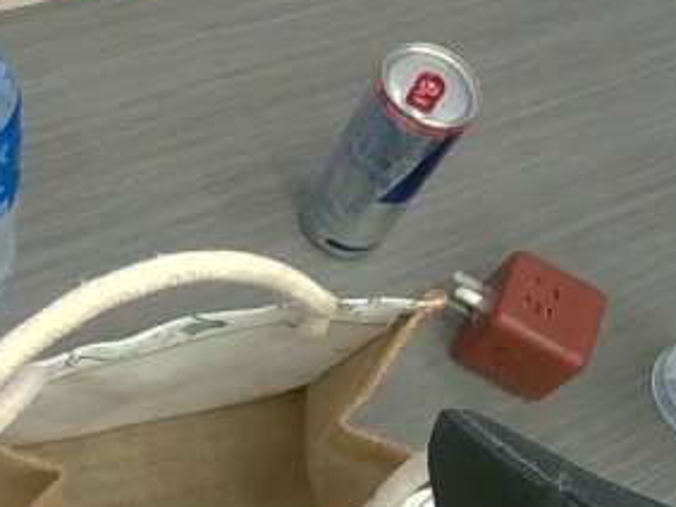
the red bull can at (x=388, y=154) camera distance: 49 centimetres
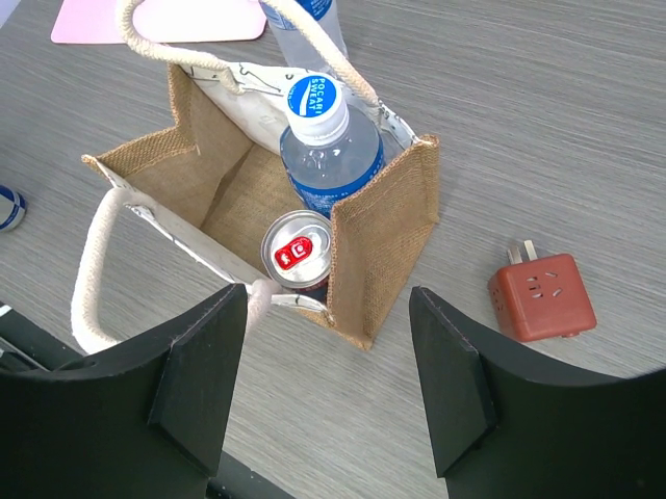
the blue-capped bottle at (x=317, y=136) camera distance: 20 centimetres
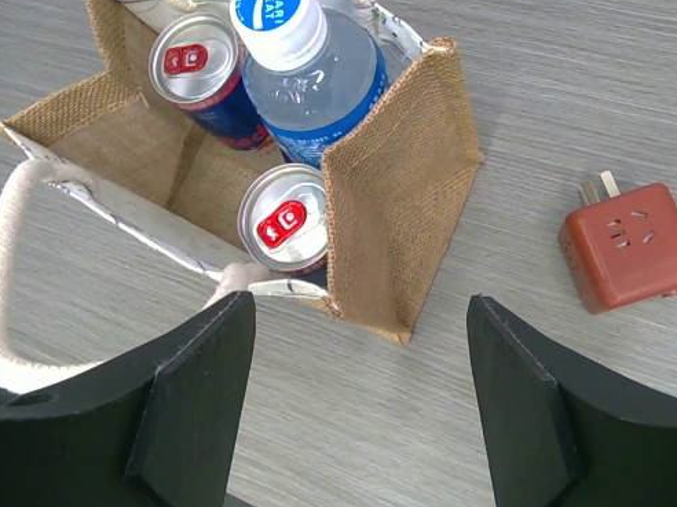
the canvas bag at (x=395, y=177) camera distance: 28 centimetres
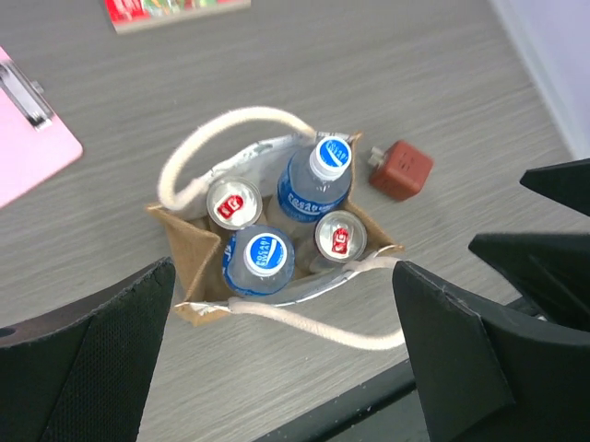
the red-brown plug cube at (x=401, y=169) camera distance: 46 centimetres
